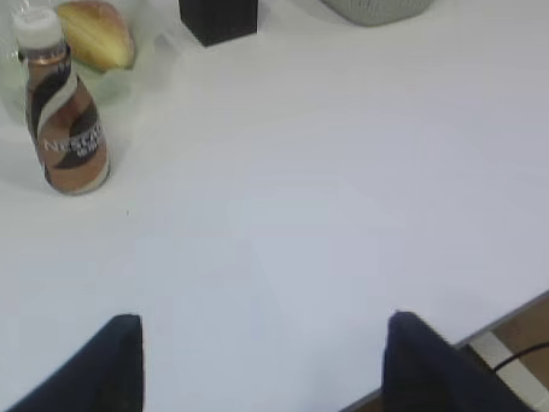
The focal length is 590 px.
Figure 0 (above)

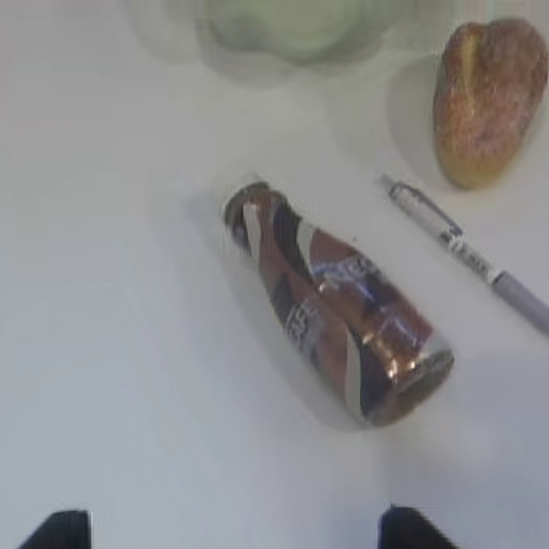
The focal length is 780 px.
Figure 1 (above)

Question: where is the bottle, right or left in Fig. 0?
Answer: Left.

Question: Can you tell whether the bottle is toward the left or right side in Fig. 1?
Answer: Right.

